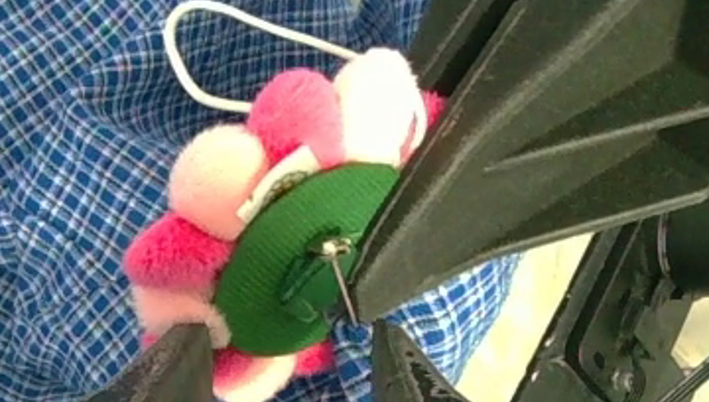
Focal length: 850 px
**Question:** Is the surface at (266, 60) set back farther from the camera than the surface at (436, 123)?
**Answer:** Yes.

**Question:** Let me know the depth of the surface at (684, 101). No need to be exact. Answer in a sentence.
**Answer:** The distance between the lens and the surface at (684, 101) is 159 mm.

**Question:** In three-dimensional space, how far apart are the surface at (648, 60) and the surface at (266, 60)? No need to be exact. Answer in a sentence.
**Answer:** Between the surface at (648, 60) and the surface at (266, 60), the distance is 158 mm.

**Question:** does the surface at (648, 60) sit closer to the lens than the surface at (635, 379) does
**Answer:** Yes.

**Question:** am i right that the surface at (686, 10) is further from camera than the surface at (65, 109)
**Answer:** No.

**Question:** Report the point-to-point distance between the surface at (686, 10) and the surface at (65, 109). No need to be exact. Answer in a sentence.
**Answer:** Going straight from the surface at (686, 10) to the surface at (65, 109) covers 153 mm.

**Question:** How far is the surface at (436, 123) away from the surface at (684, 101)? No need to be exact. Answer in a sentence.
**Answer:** The direct distance between the surface at (436, 123) and the surface at (684, 101) works out to 47 mm.

